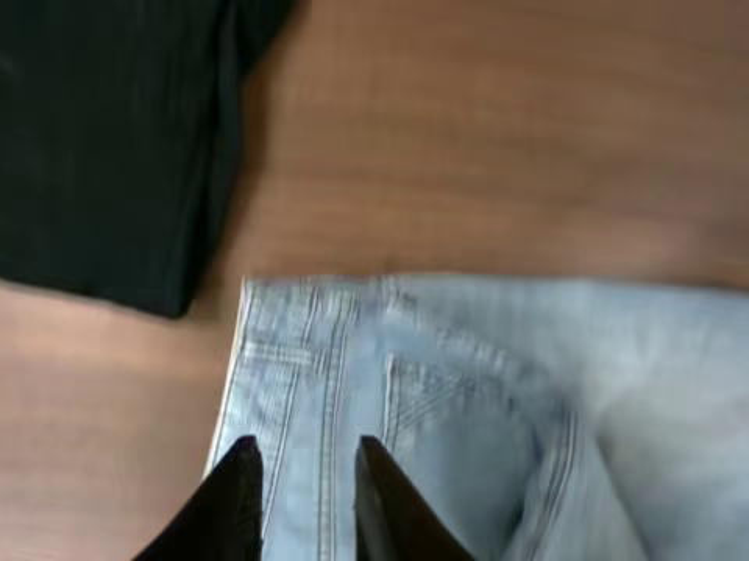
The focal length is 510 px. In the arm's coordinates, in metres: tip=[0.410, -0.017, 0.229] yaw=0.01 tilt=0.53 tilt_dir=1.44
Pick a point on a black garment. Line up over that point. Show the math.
Black garment: at (28, 130)
Where the gripper would land: (282, 357)
Offset right in the picture ≈ -0.148 m
Offset up in the picture ≈ 0.131 m
Picture right, in the arm's axes = (cos(yaw), sin(yaw)) = (cos(0.01), sin(0.01)) = (1.000, 0.010)
Picture up, in the arm's axes = (-sin(yaw), cos(yaw)) = (-0.010, 1.000)
Move = offset right × picture right + offset up × picture up = -0.148 × (1.000, 0.010) + 0.131 × (-0.010, 1.000) = (-0.149, 0.130) m
New position = tip + move = (0.410, -0.017) + (-0.149, 0.130) = (0.261, 0.113) m
Distance to move = √((-0.149)² + 0.130²) = 0.198 m
Lined up before moving (within 0.02 m)? 0.198 ≥ 0.02, so no
